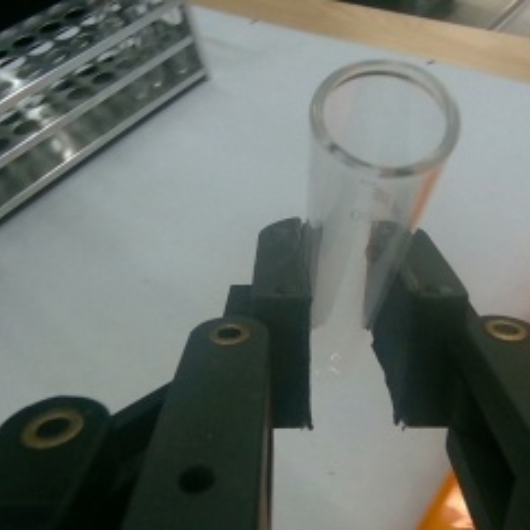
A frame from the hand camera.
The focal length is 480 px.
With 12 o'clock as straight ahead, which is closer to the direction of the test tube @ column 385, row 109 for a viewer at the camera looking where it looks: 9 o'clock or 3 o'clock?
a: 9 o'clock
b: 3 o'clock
b: 3 o'clock
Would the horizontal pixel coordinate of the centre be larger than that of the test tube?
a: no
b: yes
a: no
